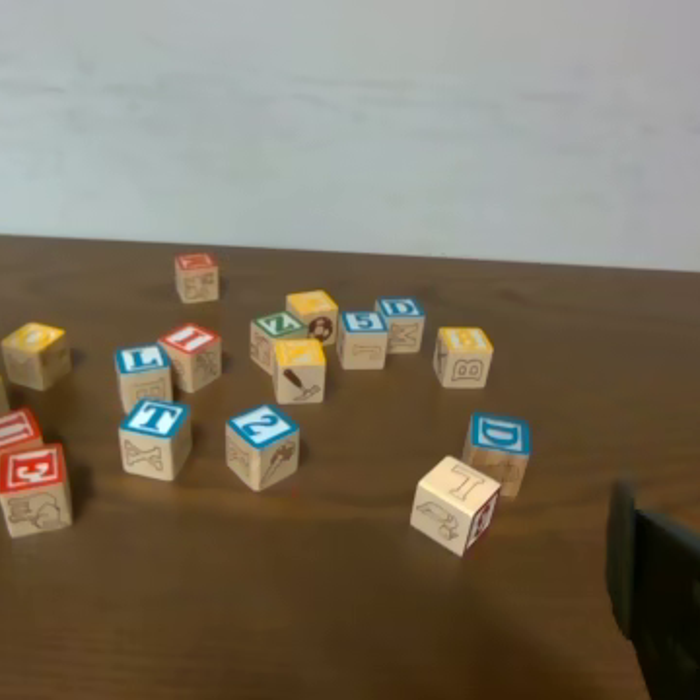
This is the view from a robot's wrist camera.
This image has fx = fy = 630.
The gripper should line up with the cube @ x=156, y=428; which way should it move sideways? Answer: Left
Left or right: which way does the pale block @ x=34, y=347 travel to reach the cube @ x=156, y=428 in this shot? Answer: Right
